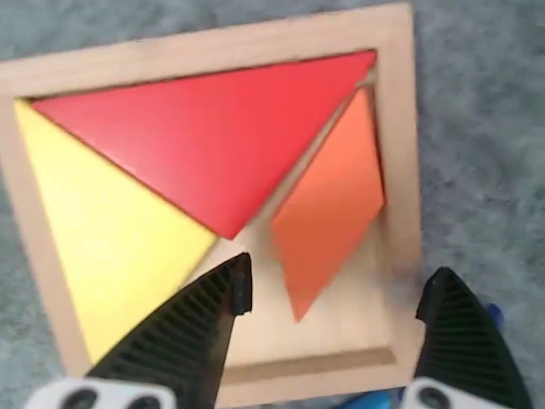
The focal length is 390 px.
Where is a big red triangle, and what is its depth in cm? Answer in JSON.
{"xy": [213, 141], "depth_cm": 11.9}
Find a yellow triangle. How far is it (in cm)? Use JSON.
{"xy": [129, 247], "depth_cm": 12.7}
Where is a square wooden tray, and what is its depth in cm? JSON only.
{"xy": [356, 342], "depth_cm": 14.0}
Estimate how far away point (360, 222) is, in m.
0.121
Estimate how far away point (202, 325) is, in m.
0.094
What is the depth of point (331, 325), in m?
0.139
